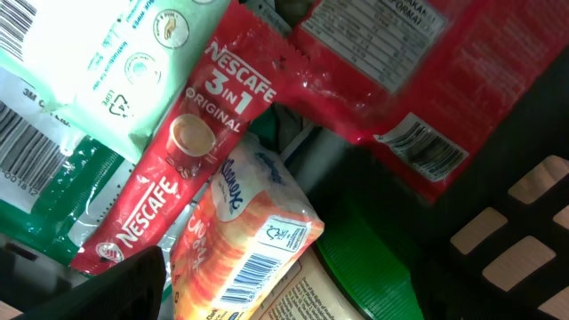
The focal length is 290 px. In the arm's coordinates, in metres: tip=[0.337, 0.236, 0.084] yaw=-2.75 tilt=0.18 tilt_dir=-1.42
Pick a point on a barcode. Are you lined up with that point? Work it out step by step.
Barcode: at (16, 26)
Going straight down, the gripper lands at: (282, 251)
Offset right in the image: about -0.096 m
Offset up in the image: about 0.075 m
Image right, in the arm's axes = (cos(yaw), sin(yaw)) = (cos(-2.75), sin(-2.75)) = (-0.924, -0.382)
Image up, in the arm's axes = (-sin(yaw), cos(yaw)) = (0.382, -0.924)
Move = offset right * image right + offset up * image up = -0.096 * (-0.924, -0.382) + 0.075 * (0.382, -0.924) = (0.117, -0.033) m
New position = tip + move = (0.337, 0.236) + (0.117, -0.033) = (0.454, 0.203) m
Length of the move = sqrt(0.117^2 + (-0.033)^2) = 0.122 m
Lined up (within 0.02 m)? 0.122 >= 0.02, so no
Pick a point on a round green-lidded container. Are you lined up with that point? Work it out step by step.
Round green-lidded container: at (368, 250)
Going straight down, the gripper lands at: (282, 251)
Offset right in the image: about 0.032 m
Offset up in the image: about -0.002 m
Image right, in the arm's axes = (cos(yaw), sin(yaw)) = (cos(-2.75), sin(-2.75)) = (-0.924, -0.382)
Image up, in the arm's axes = (-sin(yaw), cos(yaw)) = (0.382, -0.924)
Move = offset right * image right + offset up * image up = 0.032 * (-0.924, -0.382) + (-0.002) * (0.382, -0.924) = (-0.030, -0.010) m
New position = tip + move = (0.337, 0.236) + (-0.030, -0.010) = (0.307, 0.226) m
Length of the move = sqrt((-0.030)^2 + (-0.010)^2) = 0.032 m
Lined up (within 0.02 m)? 0.032 >= 0.02, so no
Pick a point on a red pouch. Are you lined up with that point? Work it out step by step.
Red pouch: at (250, 62)
Going straight down, the gripper lands at: (282, 251)
Offset right in the image: about -0.012 m
Offset up in the image: about 0.063 m
Image right, in the arm's axes = (cos(yaw), sin(yaw)) = (cos(-2.75), sin(-2.75)) = (-0.924, -0.382)
Image up, in the arm's axes = (-sin(yaw), cos(yaw)) = (0.382, -0.924)
Move = offset right * image right + offset up * image up = -0.012 * (-0.924, -0.382) + 0.063 * (0.382, -0.924) = (0.035, -0.054) m
New position = tip + move = (0.337, 0.236) + (0.035, -0.054) = (0.372, 0.182) m
Length of the move = sqrt(0.035^2 + (-0.054)^2) = 0.064 m
Lined up (within 0.02 m)? 0.064 >= 0.02, so no
